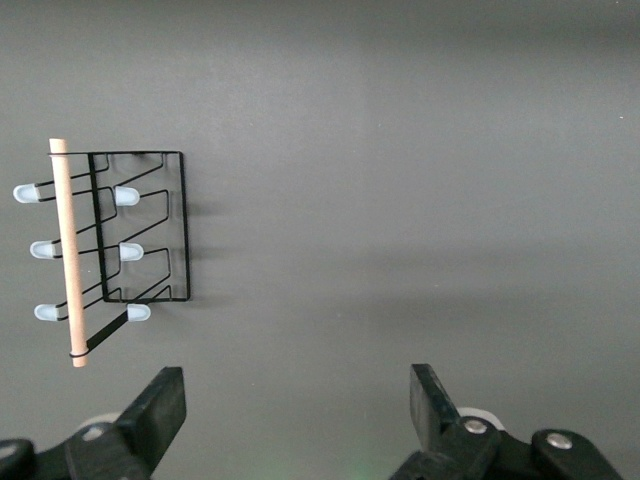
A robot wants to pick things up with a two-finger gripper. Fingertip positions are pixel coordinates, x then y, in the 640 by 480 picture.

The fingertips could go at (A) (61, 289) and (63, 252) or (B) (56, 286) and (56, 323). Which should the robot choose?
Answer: B

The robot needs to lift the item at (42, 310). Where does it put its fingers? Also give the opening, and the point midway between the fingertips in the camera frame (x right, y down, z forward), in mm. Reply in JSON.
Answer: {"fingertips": [[41, 297], [78, 312]], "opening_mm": 55, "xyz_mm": [-371, 86, 542]}

